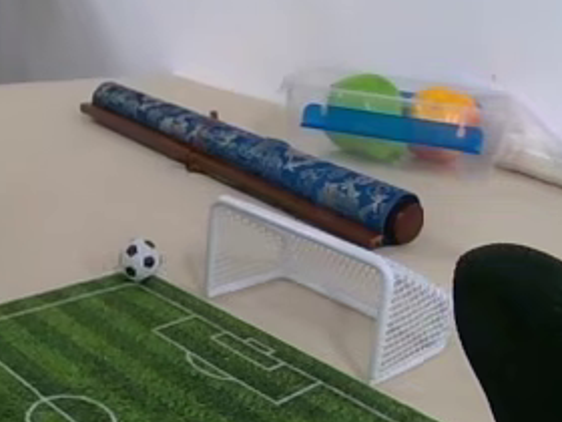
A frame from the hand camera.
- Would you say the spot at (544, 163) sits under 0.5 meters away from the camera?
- Nope
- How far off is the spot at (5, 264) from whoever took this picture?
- It's roughly 418 millimeters from the lens.
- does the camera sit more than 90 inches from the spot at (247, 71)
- Nope
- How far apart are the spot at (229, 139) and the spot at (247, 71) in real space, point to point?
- Around 383 millimeters, point to point.
